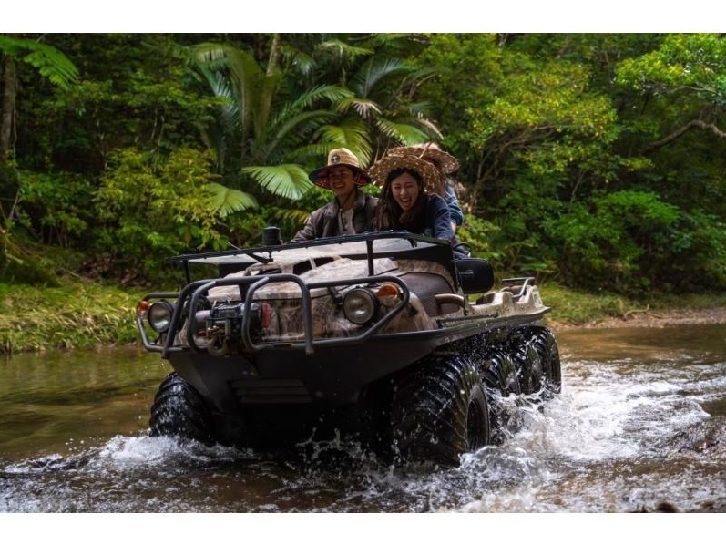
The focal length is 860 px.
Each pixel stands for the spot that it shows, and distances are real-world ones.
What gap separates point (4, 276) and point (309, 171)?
4853 millimetres

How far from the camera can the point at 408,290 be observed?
3.95 m

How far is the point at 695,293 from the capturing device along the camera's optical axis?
17.4 metres

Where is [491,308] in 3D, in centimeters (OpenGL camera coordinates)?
(82, -23, -547)

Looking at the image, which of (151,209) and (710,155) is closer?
(151,209)

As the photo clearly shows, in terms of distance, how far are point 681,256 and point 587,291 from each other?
2.37 m

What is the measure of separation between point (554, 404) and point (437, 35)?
10.5 m

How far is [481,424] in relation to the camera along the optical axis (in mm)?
4722

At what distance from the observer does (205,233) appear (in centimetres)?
1271

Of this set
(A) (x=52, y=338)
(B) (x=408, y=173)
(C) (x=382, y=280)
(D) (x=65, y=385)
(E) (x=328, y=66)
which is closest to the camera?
(C) (x=382, y=280)

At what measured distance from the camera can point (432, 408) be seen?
13.6ft

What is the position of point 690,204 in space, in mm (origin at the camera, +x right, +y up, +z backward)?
(6892, 1426, -18074)

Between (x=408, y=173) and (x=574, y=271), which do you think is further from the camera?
(x=574, y=271)

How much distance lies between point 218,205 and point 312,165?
2198 mm

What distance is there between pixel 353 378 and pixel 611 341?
8.11 metres

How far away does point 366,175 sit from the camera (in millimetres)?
6297

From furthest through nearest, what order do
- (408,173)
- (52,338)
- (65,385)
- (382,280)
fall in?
1. (52,338)
2. (65,385)
3. (408,173)
4. (382,280)

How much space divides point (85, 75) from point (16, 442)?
902 cm

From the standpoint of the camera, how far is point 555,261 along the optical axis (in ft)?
55.2

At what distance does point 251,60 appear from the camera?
14.5 metres

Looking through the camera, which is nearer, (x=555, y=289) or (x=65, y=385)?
(x=65, y=385)

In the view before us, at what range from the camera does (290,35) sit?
54.1ft

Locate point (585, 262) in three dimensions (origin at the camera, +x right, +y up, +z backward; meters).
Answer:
(4.32, 0.20, -16.70)
